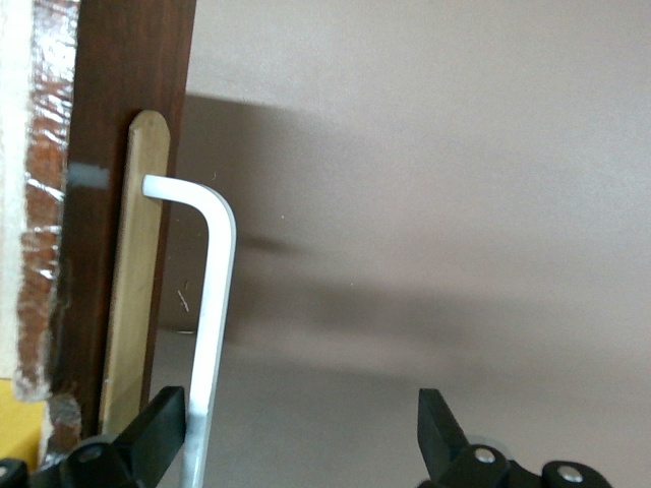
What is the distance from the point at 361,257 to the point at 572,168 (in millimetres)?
162

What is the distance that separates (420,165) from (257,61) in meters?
0.13

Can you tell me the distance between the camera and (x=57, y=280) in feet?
0.35

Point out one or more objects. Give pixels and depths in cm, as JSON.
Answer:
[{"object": "handle bar", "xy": [217, 305], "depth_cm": 13.6}]

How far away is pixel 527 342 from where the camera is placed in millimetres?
293

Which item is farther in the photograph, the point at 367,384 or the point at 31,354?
the point at 367,384

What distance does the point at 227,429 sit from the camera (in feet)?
0.99

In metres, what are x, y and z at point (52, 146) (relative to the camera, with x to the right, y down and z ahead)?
(-0.071, -0.026, 0.100)

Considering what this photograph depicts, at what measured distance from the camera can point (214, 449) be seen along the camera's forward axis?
0.999 feet

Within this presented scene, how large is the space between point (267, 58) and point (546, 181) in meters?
0.21

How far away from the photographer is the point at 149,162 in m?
0.14

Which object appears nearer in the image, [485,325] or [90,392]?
[90,392]

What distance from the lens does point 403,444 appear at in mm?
304

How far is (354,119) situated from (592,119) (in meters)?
0.17

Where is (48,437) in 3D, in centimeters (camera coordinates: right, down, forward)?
(-8.6, 5.8, 11.9)

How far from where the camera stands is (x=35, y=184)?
10.2 cm

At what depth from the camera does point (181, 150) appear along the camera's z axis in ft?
0.91

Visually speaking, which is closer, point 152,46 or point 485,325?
point 152,46
